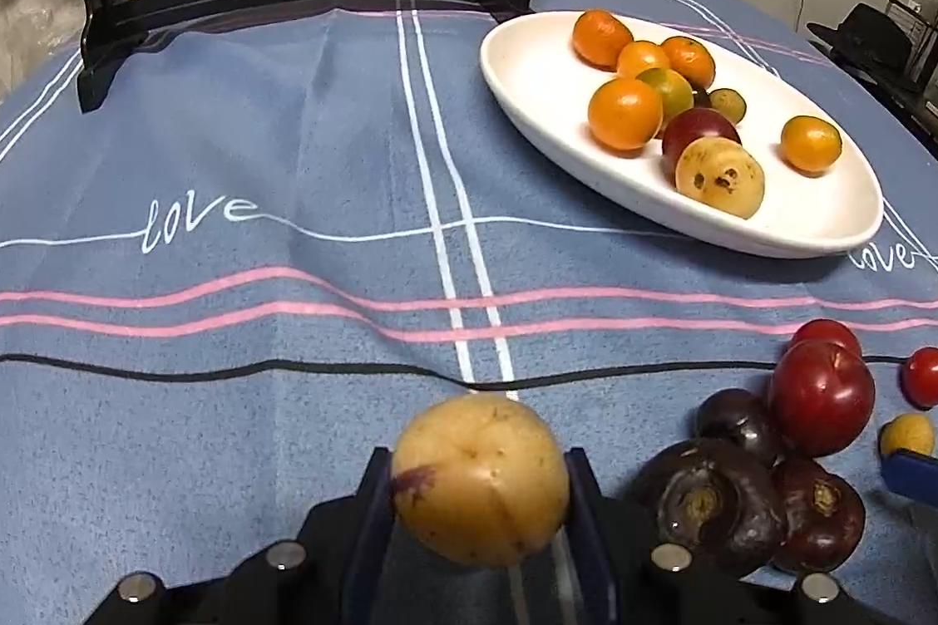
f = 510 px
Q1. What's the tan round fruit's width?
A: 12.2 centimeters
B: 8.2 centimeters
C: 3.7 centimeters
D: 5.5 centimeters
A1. C

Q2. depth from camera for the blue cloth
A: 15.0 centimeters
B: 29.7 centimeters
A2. A

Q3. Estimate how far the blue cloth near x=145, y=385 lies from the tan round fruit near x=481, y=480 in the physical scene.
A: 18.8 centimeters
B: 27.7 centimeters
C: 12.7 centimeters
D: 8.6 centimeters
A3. C

